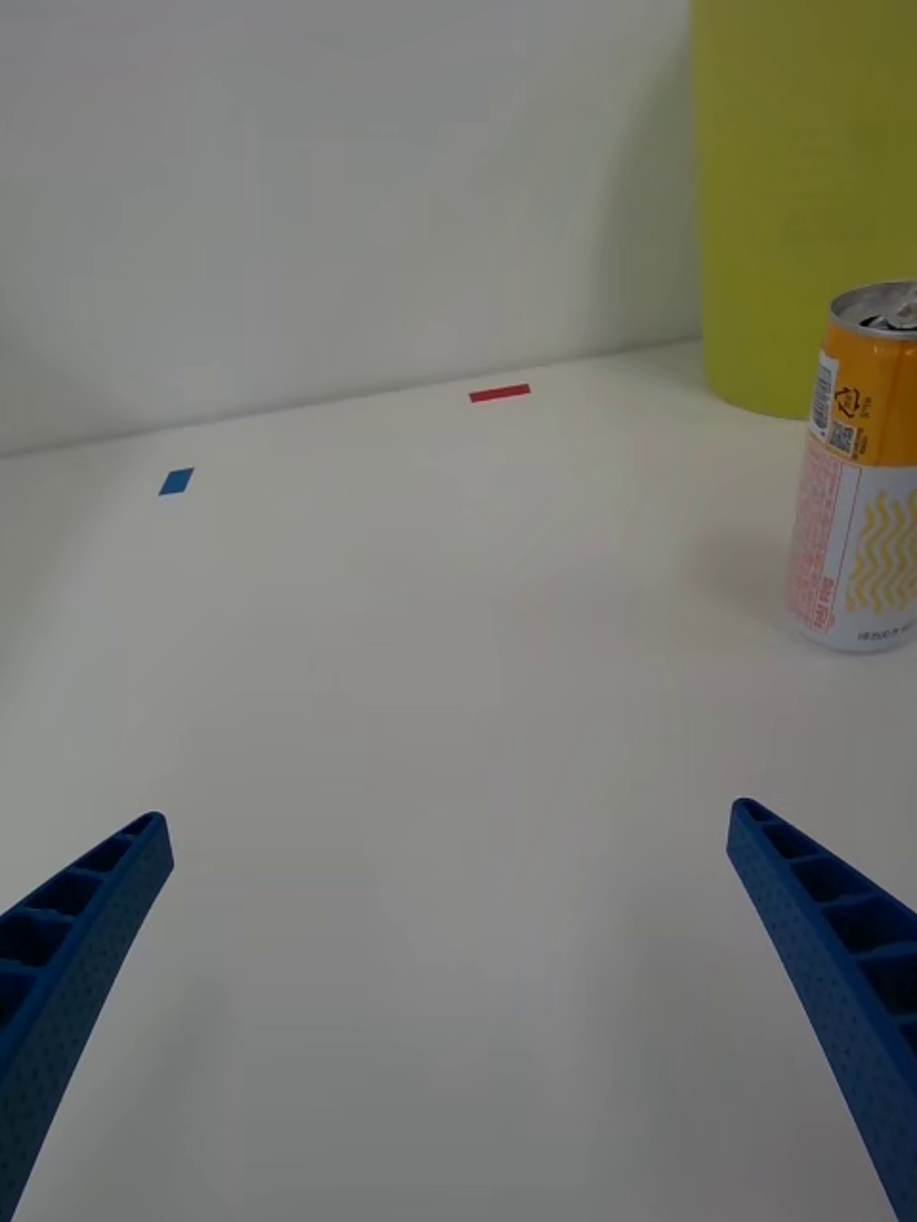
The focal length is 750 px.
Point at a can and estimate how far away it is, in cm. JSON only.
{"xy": [854, 541], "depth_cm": 27.5}
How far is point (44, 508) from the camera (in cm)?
54.2
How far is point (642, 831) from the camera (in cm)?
25.2
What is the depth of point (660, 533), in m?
0.397
